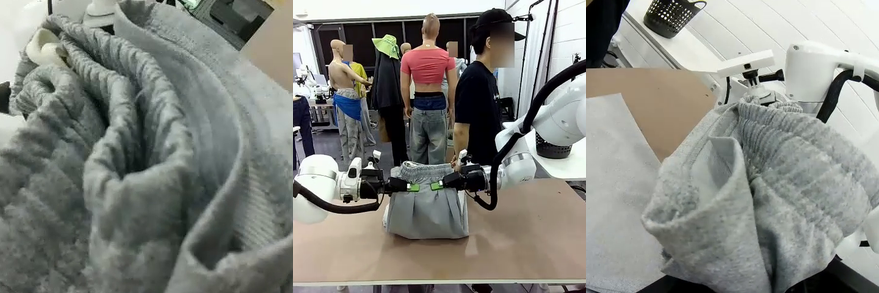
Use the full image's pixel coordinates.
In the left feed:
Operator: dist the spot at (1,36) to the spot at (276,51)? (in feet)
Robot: 15
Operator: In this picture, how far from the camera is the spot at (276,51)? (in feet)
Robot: 2
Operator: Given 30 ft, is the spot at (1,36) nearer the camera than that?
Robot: Yes
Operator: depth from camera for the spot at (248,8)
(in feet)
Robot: 6
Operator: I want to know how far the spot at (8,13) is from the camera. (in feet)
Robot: 14
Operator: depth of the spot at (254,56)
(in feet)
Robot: 2
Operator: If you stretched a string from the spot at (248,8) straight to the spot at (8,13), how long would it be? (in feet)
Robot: 12
